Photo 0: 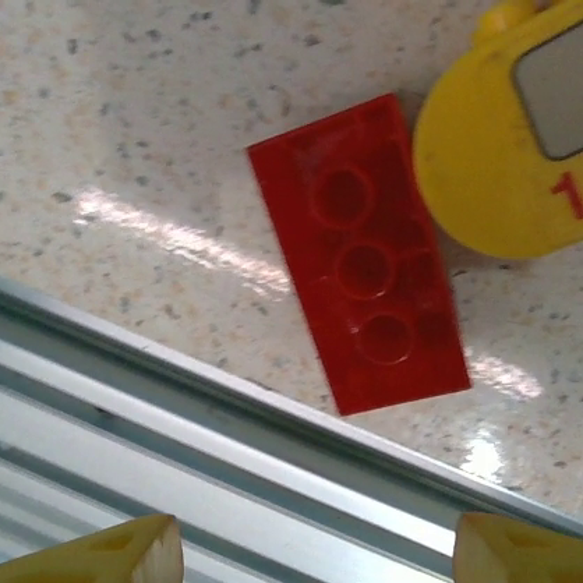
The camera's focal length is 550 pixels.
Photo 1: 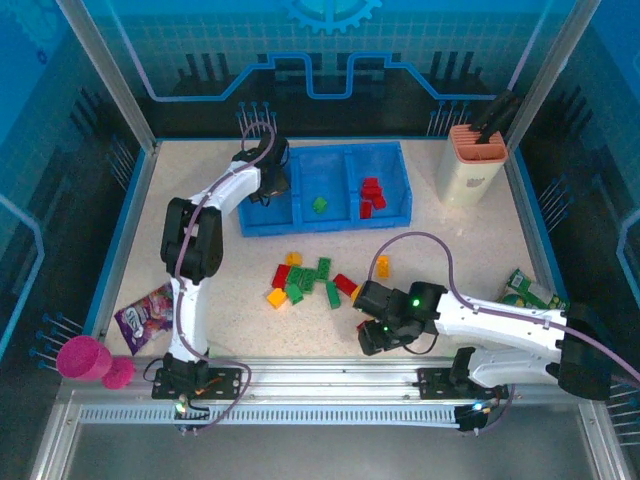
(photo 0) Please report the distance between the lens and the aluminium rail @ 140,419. 17.0 centimeters
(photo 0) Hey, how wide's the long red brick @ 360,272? 3.2 centimeters
